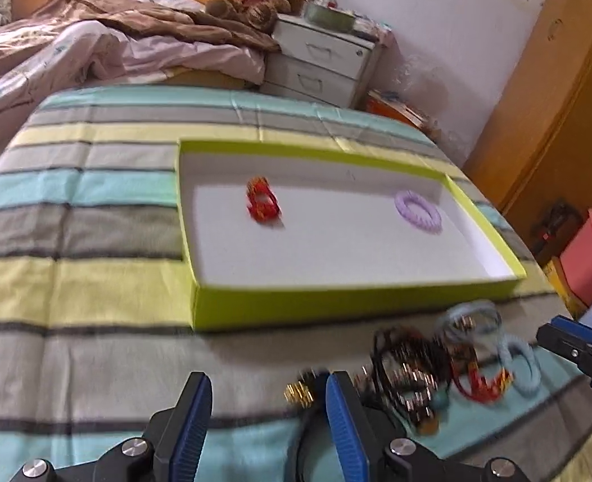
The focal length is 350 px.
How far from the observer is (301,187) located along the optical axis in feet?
0.978

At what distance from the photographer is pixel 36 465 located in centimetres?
5.1

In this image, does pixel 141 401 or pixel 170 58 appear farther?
pixel 170 58

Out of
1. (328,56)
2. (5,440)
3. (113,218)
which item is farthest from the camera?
(328,56)

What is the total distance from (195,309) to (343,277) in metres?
0.108

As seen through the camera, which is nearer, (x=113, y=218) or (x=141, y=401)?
(x=141, y=401)

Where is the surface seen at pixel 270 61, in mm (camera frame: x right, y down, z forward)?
(-94, -754, 1306)

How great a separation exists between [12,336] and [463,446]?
0.256m

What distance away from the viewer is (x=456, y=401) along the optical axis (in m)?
0.182

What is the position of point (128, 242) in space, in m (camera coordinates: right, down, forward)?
(-0.105, -0.002, 0.200)

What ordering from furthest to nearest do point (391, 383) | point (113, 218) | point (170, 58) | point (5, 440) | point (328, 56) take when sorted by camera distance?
point (328, 56), point (170, 58), point (113, 218), point (391, 383), point (5, 440)

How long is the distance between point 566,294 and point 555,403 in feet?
2.647

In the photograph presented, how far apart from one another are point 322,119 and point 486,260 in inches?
11.07

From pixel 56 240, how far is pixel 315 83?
1.323 m

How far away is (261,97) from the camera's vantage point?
45.9 centimetres

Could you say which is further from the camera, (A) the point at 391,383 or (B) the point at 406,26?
(B) the point at 406,26

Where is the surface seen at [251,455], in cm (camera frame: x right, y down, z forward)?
(-1.9, 9.3, 12.9)

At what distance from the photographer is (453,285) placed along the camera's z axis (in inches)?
8.42

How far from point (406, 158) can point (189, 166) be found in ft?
0.988

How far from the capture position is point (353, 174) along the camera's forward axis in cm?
32.5

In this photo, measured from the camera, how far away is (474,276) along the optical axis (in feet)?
0.946

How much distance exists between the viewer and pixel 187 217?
23.1cm

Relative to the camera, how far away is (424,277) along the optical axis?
26.1 centimetres
